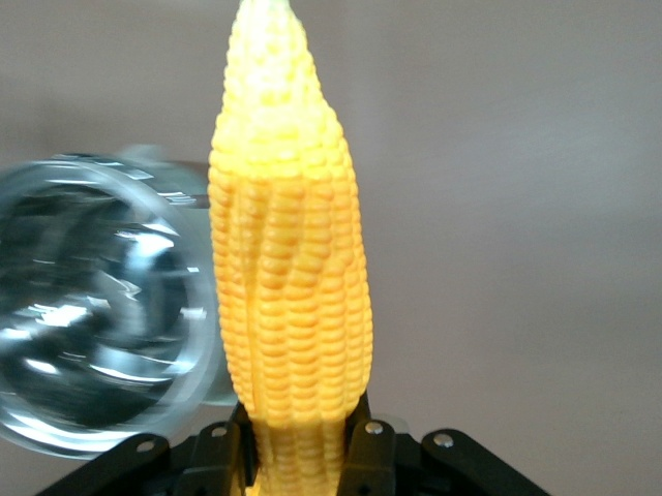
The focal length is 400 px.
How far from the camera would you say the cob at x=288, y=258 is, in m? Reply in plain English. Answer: In this image, the depth of the cob at x=288, y=258 is roughly 0.106 m.
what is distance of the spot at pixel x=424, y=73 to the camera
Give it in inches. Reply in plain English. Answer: The spot at pixel x=424, y=73 has a depth from the camera of 15.0 in.
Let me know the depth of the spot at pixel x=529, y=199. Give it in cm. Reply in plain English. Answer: Relative to the camera, the spot at pixel x=529, y=199 sits at a depth of 38.6 cm.
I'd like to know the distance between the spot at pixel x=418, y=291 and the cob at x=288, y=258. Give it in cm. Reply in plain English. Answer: Straight-line distance, the spot at pixel x=418, y=291 to the cob at x=288, y=258: 32.1 cm.
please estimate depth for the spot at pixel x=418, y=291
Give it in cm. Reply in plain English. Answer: The camera sees the spot at pixel x=418, y=291 at a depth of 40.9 cm.
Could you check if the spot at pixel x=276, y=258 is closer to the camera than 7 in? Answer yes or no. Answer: Yes
